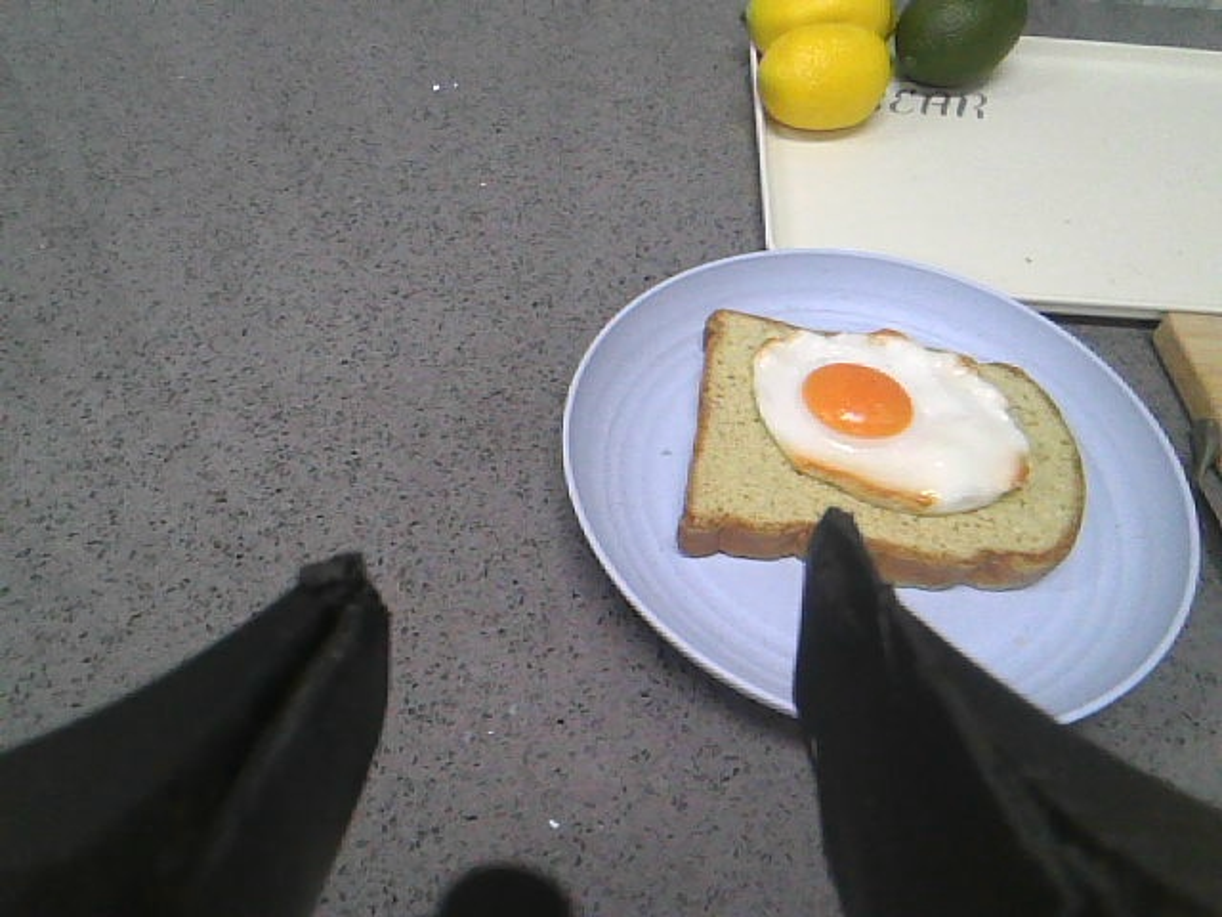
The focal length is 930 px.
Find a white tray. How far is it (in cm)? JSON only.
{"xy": [1062, 182], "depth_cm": 51.4}
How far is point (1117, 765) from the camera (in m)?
0.074
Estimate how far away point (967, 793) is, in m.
0.077
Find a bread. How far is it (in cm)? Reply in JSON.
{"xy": [753, 507], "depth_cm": 32.6}
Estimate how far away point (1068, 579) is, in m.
0.334
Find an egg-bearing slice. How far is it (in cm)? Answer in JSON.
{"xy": [881, 415], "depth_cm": 34.2}
